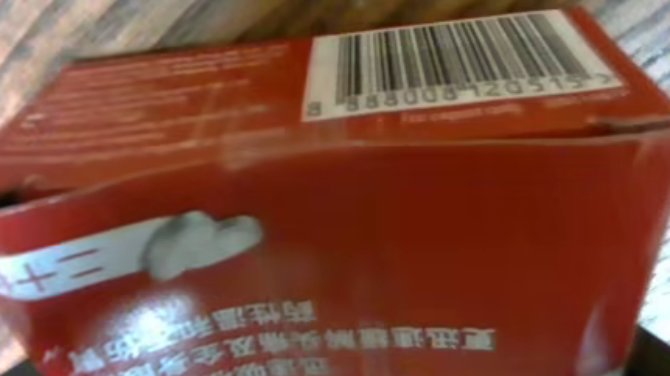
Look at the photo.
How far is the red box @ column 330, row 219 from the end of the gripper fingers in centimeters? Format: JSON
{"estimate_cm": 5.4}
